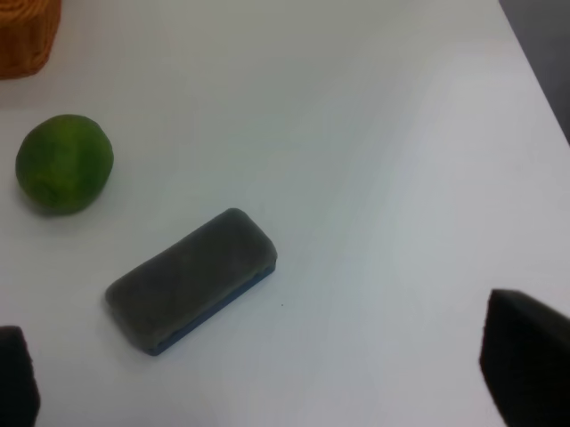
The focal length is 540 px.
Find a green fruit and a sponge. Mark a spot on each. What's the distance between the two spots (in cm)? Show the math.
Green fruit: at (65, 162), depth ≈ 30.4 cm
Sponge: at (189, 278), depth ≈ 29.3 cm
Gap across the image ≈ 9.5 cm
Depth gap = 30.4 - 29.3 = 1.1 cm
Straight-line distance = sqrt(gap across the image^2 + depth gap^2) = sqrt(9.5^2 + 1.1^2) = 9.6 cm
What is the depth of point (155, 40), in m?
0.43
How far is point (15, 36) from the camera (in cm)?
34.4
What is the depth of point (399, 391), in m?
0.28
